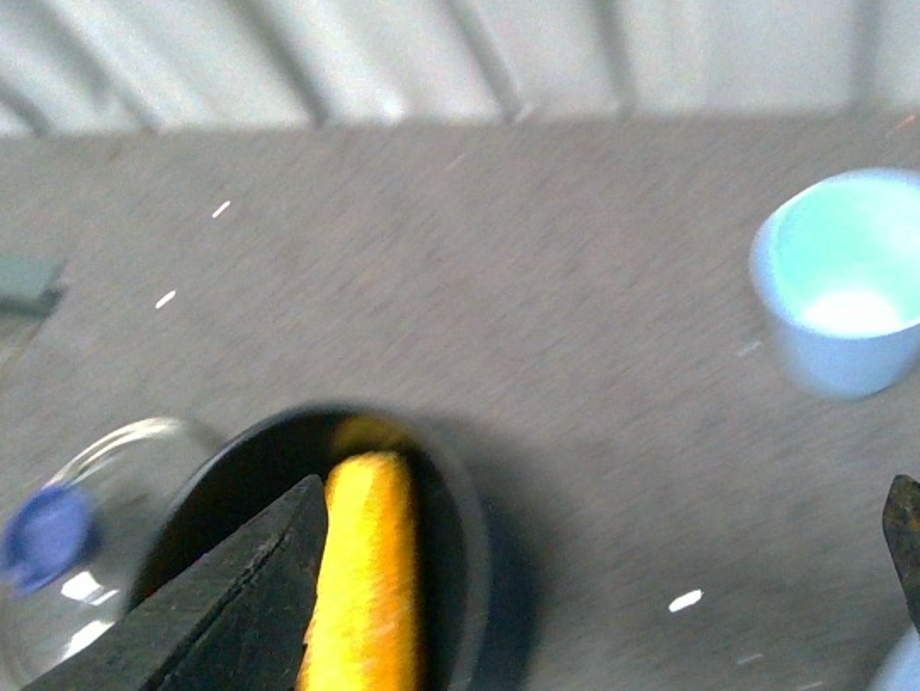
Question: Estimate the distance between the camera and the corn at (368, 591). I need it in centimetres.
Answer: Roughly 29.9 cm.

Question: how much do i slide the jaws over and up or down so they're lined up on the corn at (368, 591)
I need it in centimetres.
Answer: Correction is 8.2 cm left and 17.6 cm down.

